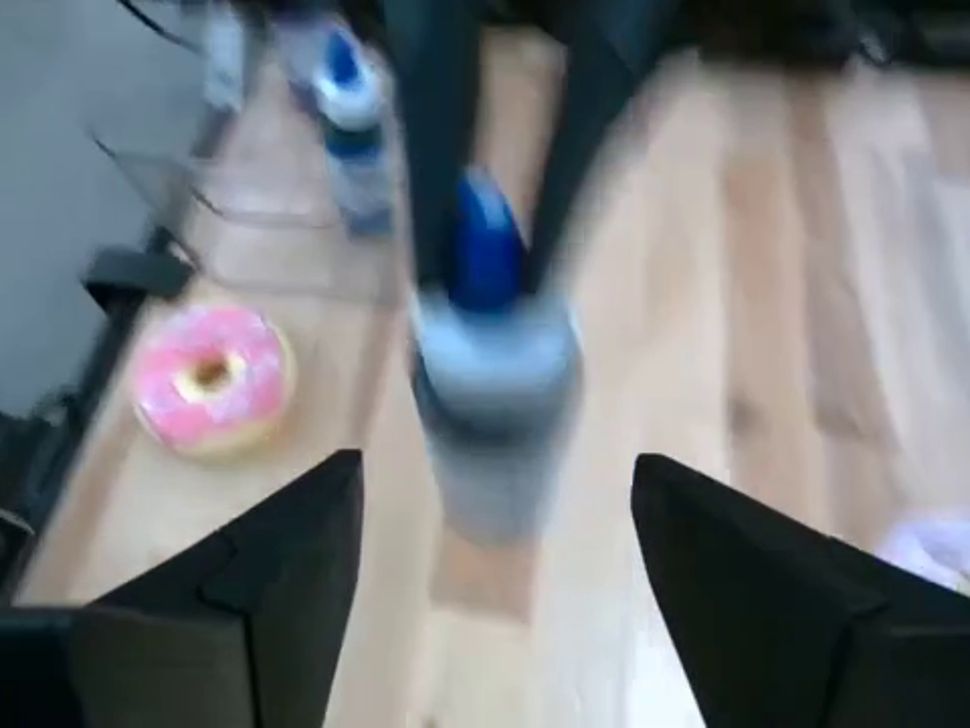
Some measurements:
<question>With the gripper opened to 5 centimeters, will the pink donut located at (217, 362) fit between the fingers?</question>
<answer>No</answer>
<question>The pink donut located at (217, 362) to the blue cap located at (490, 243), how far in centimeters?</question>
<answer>About 25.9 centimeters, straight-line.</answer>
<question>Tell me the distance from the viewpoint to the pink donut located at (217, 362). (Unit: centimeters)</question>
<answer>Depth: 32.9 centimeters.</answer>
